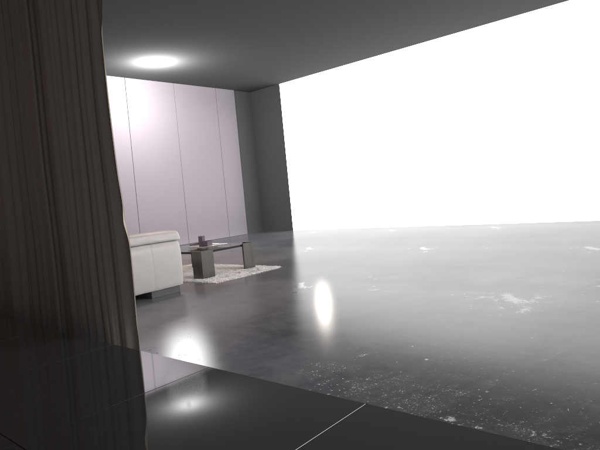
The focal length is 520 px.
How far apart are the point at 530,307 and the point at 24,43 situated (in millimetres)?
2917

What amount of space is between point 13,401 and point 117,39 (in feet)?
20.9

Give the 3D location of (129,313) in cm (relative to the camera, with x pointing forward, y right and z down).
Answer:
(198, -65, 43)

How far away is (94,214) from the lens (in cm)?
210

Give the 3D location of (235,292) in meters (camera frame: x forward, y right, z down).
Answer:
(4.22, -0.52, 0.75)

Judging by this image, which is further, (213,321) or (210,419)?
(213,321)

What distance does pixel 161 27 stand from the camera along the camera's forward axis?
655 centimetres

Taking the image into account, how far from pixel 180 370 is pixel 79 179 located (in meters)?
1.10

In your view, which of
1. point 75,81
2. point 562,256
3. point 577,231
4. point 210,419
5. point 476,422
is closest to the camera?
point 210,419

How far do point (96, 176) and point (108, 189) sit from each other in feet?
0.38

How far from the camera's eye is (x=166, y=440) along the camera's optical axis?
1.01 m

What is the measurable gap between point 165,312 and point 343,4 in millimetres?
4427

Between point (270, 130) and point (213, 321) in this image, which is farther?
point (270, 130)

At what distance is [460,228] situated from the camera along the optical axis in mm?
7660

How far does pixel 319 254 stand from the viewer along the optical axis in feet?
20.5

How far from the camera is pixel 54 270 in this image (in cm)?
238

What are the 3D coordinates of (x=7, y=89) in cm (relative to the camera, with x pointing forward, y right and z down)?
(262, -147, -55)

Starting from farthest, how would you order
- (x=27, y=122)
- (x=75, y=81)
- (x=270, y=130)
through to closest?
(x=270, y=130) → (x=27, y=122) → (x=75, y=81)

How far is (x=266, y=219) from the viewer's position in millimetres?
11086

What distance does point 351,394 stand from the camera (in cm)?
191

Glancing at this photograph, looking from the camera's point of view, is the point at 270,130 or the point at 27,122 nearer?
the point at 27,122

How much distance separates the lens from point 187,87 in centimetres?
987

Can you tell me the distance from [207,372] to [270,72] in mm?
8599
